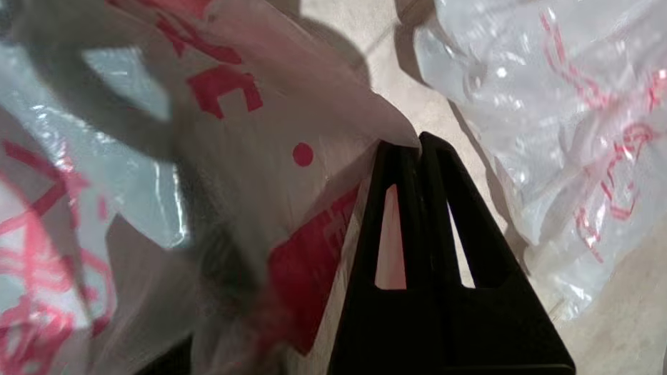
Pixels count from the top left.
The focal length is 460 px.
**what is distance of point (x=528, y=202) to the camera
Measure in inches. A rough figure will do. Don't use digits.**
thirteen inches

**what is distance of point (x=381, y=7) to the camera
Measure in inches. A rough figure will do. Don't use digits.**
fourteen inches

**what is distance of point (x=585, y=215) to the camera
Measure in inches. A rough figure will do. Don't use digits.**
twelve inches

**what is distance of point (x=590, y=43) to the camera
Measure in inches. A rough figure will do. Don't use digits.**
ten inches

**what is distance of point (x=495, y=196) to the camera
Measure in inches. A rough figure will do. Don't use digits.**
fifteen inches

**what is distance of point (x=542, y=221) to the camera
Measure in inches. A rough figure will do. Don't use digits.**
thirteen inches

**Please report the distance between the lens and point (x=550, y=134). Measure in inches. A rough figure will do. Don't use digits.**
twelve inches

